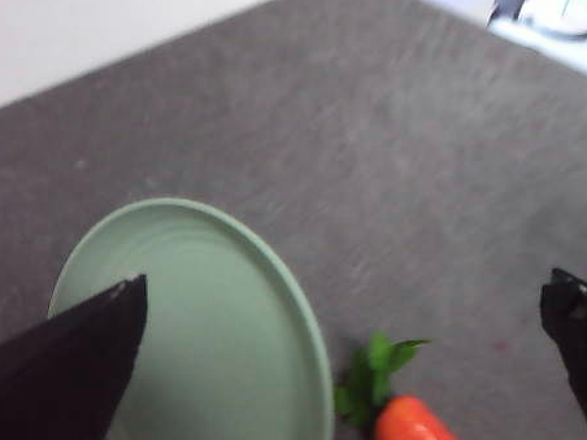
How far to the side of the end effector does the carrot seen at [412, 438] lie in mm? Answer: 41 millimeters to the right.
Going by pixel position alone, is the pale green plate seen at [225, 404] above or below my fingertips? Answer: Below.
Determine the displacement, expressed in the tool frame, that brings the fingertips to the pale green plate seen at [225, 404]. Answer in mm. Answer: 71 millimeters to the left, 173 millimeters down, 158 millimeters forward.
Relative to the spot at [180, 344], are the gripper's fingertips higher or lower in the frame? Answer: Higher.
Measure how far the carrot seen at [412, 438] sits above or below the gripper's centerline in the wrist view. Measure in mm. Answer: 218 millimeters down.
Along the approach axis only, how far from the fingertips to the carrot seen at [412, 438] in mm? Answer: 178 millimeters.
